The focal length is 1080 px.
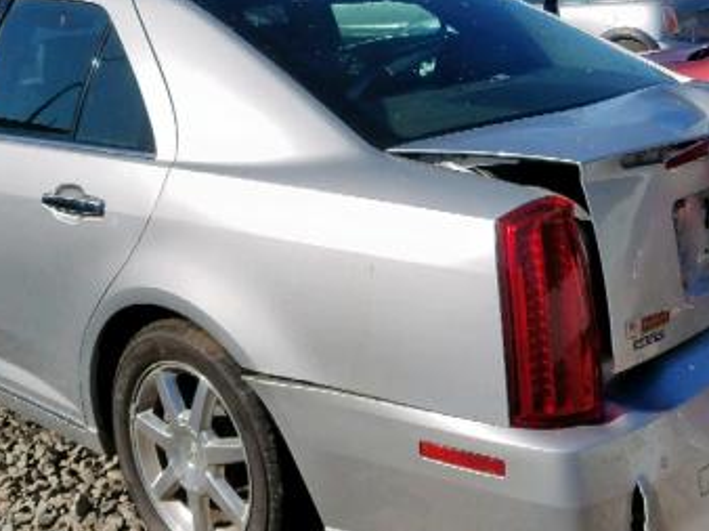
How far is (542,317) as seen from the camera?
6.76ft

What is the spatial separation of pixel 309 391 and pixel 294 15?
1117mm

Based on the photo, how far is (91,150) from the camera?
2.89 m

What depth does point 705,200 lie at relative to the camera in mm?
2330

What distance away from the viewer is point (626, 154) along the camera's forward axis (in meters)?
2.15

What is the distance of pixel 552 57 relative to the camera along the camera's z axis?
313cm

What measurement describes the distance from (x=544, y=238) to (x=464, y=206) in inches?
6.6

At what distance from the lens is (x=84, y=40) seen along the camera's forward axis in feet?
10.0

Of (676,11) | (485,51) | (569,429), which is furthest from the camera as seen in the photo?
(676,11)

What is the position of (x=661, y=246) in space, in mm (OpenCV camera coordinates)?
(620, -39, 2195)

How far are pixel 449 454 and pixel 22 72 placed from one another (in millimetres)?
1903

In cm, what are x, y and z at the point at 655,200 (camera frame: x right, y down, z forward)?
(61, -13, 218)

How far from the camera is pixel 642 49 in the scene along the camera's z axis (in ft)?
32.6

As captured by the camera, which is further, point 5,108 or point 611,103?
point 5,108

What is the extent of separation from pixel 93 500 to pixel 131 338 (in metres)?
0.77

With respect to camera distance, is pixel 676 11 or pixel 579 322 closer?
pixel 579 322

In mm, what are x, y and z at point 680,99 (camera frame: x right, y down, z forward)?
(799, -406, 2651)

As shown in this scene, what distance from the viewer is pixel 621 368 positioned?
2153 mm

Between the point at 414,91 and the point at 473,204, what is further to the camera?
the point at 414,91

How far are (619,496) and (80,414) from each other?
1.61 m

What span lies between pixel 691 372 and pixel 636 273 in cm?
24

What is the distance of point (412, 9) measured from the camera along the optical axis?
319 cm

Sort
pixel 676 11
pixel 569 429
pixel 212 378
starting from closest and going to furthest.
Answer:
1. pixel 569 429
2. pixel 212 378
3. pixel 676 11
